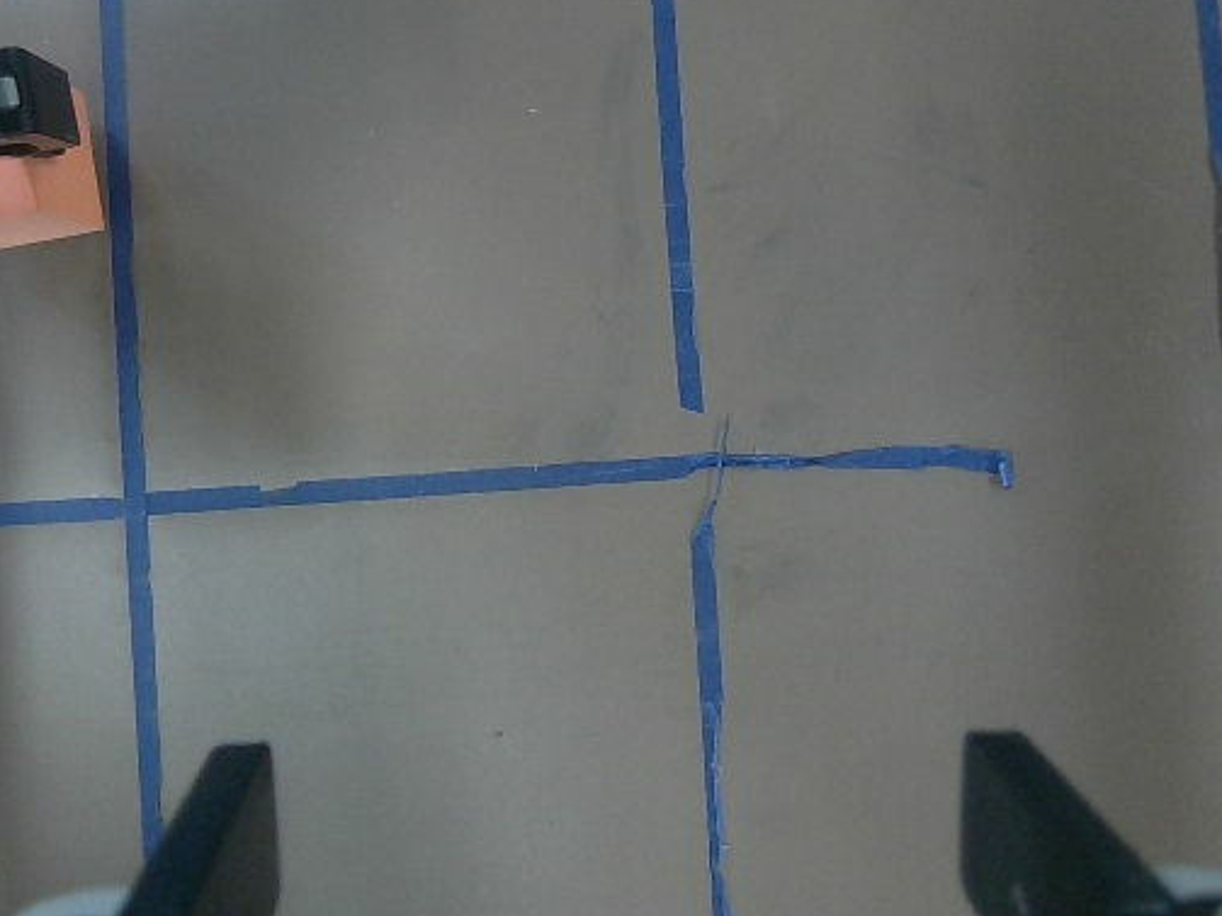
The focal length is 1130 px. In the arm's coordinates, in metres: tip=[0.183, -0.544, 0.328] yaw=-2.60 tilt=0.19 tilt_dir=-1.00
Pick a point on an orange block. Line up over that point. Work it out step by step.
Orange block: pixel (6, 202)
Where the gripper would land: (568, 561)
Offset right in the picture ≈ -0.212 m
Offset up in the picture ≈ 0.145 m
Picture right, in the arm's axes = (cos(yaw), sin(yaw)) = (cos(-2.60), sin(-2.60)) = (-0.857, -0.516)
Picture up, in the arm's axes = (-sin(yaw), cos(yaw)) = (0.516, -0.857)
Move = offset right × picture right + offset up × picture up = -0.212 × (-0.857, -0.516) + 0.145 × (0.516, -0.857) = (0.257, -0.015) m
Target = tip + move = (0.183, -0.544) + (0.257, -0.015) = (0.440, -0.559) m
Distance to move = √(0.257² + (-0.015)²) = 0.257 m
Lined up before the move (within 0.02 m)? 0.257 ≥ 0.02, so no
